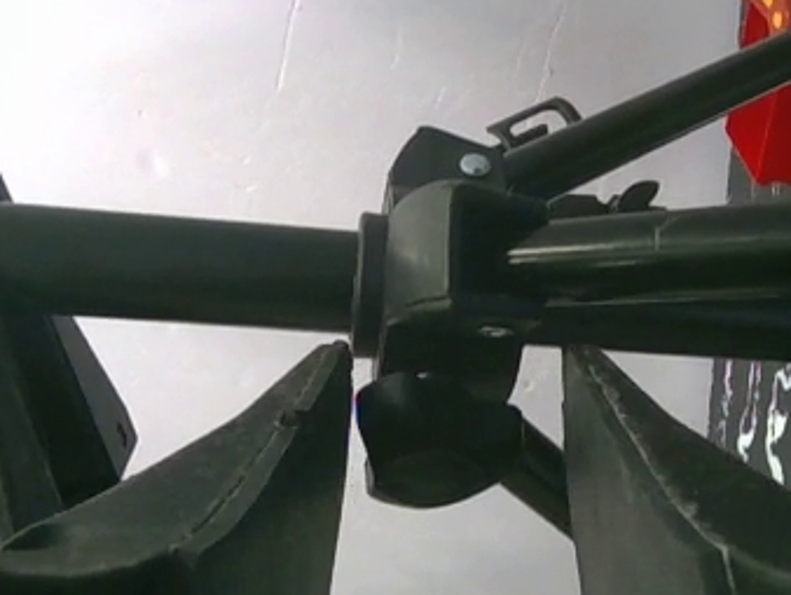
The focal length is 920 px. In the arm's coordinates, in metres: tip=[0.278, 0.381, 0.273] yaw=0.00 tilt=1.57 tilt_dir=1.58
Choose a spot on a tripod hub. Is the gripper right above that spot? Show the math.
Tripod hub: pixel (452, 265)
Spot straight below the gripper: (455, 372)
Offset right in the image ~ 0.020 m
Offset up in the image ~ 0.006 m
Image right, in the arm's axes = (cos(yaw), sin(yaw)) = (cos(0.00), sin(0.00)) = (1.000, 0.000)
Image up, in the arm's axes = (-sin(yaw), cos(yaw)) = (0.000, 1.000)
Move = offset right * image right + offset up * image up = 0.020 * (1.000, 0.000) + 0.006 * (0.000, 1.000) = (0.020, 0.006) m
Goal = tip + move = (0.278, 0.381) + (0.020, 0.006) = (0.298, 0.387) m
Distance to move = sqrt(0.020**2 + 0.006**2) = 0.021 m
Lined up (within 0.02 m)? 0.021 >= 0.02, so no
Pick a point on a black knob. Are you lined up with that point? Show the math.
Black knob: pixel (445, 439)
Spot straight below the gripper: (455, 372)
Offset right in the image ~ -0.001 m
Offset up in the image ~ -0.012 m
Image right, in the arm's axes = (cos(yaw), sin(yaw)) = (cos(0.00), sin(0.00)) = (1.000, 0.000)
Image up, in the arm's axes = (-sin(yaw), cos(yaw)) = (0.000, 1.000)
Move = offset right * image right + offset up * image up = -0.001 * (1.000, 0.000) + (-0.012) * (0.000, 1.000) = (-0.001, -0.012) m
Goal = tip + move = (0.278, 0.381) + (-0.001, -0.012) = (0.277, 0.369) m
Distance to move = sqrt((-0.001)**2 + (-0.012)**2) = 0.012 m
Lined up (within 0.02 m)? 0.012 < 0.02, so yes
